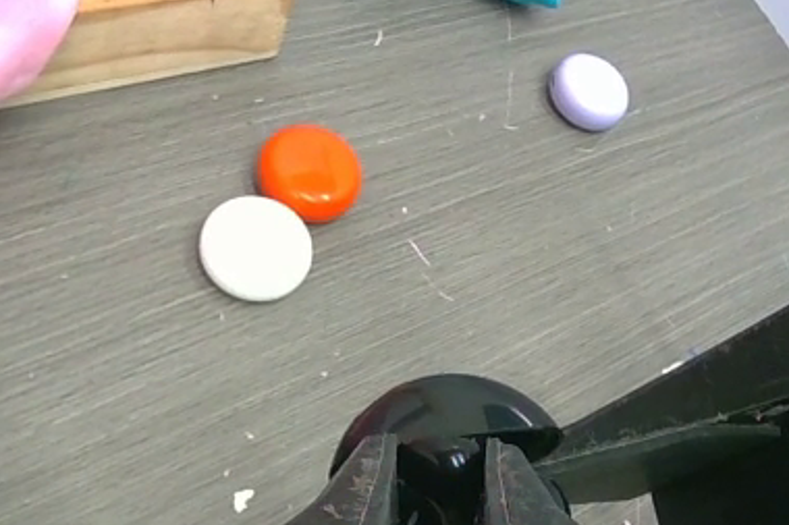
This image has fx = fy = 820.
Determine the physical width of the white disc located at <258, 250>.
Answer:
1.9 inches
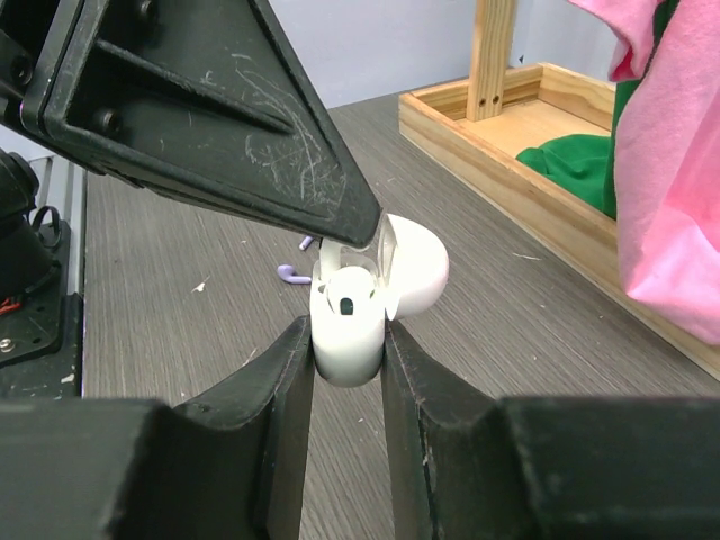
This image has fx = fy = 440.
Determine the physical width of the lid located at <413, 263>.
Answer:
0.7 inches
